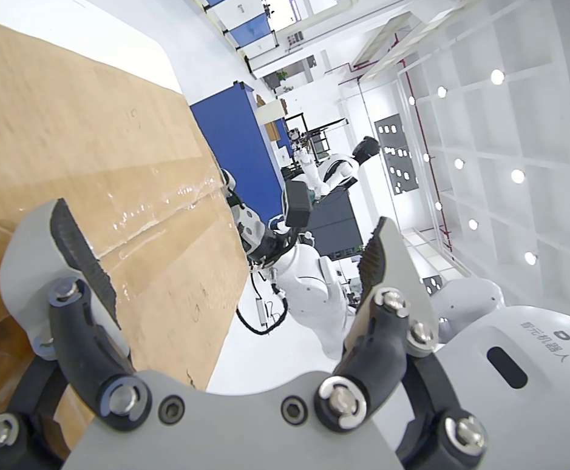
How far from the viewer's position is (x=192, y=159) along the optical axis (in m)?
0.287

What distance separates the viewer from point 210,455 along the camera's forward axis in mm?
54

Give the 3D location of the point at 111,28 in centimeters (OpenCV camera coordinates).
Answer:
(-33.0, -40.1, 47.3)

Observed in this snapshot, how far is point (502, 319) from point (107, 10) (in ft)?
8.488

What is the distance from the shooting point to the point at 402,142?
25.059ft

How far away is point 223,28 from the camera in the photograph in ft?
16.161

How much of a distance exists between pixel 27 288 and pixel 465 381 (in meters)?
0.511

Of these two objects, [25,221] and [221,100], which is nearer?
[25,221]

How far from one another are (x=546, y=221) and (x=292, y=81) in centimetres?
566.5

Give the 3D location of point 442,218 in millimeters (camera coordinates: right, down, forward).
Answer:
(3981, -454, 8075)

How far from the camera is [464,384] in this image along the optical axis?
43.1 cm

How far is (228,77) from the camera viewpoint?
458.4 cm

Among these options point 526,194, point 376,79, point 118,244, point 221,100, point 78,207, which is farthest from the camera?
point 376,79

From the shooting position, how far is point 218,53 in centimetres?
444.0

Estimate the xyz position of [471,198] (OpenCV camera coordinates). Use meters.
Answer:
(4.010, -0.815, 6.833)

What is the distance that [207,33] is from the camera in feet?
13.862

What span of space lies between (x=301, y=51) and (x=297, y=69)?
100.8 centimetres

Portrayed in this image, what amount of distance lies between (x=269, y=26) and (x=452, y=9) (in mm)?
3145

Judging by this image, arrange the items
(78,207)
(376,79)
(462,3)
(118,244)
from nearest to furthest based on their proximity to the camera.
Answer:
(78,207), (118,244), (462,3), (376,79)

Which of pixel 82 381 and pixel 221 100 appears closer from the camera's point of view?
pixel 82 381

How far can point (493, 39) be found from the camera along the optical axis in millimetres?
4884

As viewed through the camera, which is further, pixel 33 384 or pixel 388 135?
pixel 388 135

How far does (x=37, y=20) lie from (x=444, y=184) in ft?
27.911
